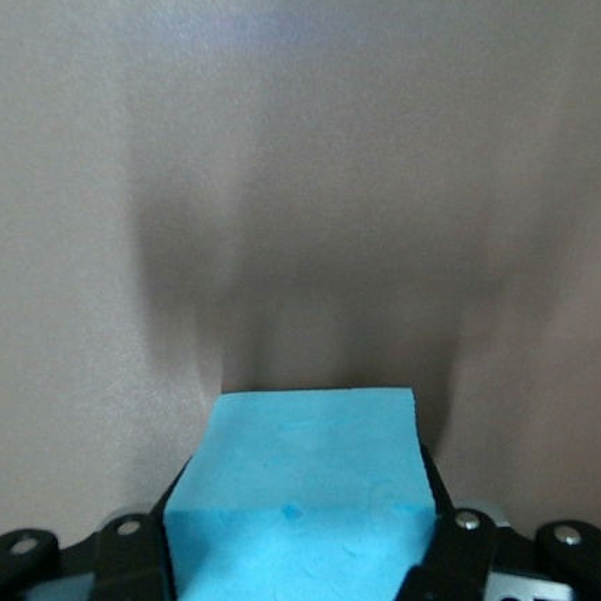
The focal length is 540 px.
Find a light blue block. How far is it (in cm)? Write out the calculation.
Pixel: (299, 501)
Opposite edges: (172, 494), (430, 494)
Apparent size = 430 - 172 = 258 px
True size: about 5.6 cm
Depth = focal length * true size / apparent size = 540 * 5.6 / 258 = 11.7 cm
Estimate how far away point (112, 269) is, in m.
0.155
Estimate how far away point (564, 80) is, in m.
0.156
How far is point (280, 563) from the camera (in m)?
0.112
